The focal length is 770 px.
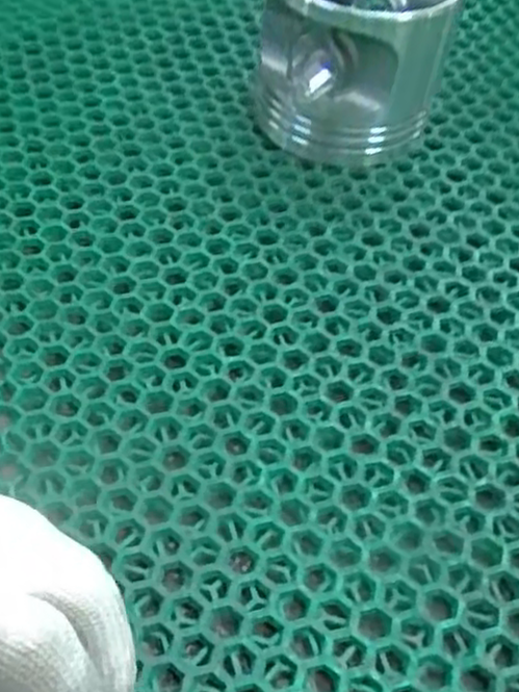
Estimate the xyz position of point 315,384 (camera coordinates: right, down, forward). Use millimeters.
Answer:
(20, 14, 274)

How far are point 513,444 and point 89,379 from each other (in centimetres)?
14.6

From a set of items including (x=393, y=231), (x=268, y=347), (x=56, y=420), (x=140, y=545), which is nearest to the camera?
(x=140, y=545)

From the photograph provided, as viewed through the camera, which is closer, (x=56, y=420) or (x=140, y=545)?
(x=140, y=545)

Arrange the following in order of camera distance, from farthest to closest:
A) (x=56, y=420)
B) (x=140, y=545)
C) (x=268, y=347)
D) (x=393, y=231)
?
(x=393, y=231)
(x=268, y=347)
(x=56, y=420)
(x=140, y=545)

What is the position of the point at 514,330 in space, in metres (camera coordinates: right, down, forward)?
(0.095, -0.004, 0.297)

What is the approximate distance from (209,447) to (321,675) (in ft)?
0.270

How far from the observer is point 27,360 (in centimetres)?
27.1

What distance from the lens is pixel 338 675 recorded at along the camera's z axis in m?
0.205

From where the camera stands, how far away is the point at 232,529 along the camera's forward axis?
0.234m

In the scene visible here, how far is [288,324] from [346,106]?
0.342ft

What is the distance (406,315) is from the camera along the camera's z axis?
30.0 centimetres

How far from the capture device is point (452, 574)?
0.227 meters

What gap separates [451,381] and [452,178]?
0.115 meters

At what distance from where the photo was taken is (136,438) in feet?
0.829

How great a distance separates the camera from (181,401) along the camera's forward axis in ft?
0.872

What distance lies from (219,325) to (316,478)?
73 millimetres

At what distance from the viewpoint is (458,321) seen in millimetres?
300

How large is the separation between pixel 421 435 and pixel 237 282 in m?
0.094

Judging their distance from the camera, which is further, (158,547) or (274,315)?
(274,315)

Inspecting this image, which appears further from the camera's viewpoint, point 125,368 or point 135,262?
point 135,262

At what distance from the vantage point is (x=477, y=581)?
0.740ft

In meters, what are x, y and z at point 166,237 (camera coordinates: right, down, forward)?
(-0.038, -0.043, 0.319)
